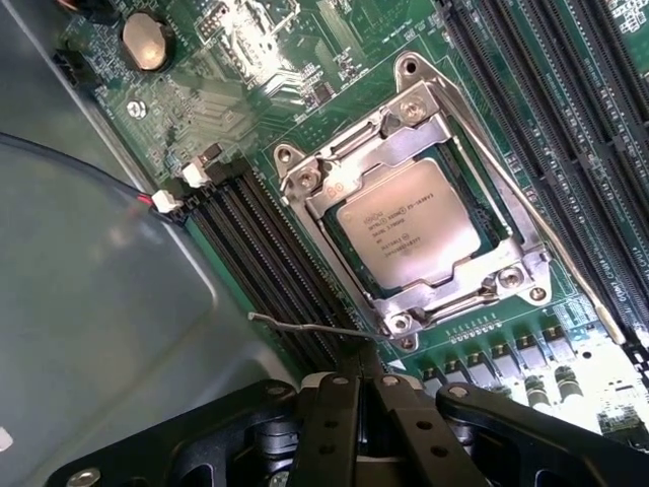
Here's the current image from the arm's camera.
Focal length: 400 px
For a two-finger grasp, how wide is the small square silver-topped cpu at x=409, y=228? 4.3 cm
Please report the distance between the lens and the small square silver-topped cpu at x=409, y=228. 14.7 cm
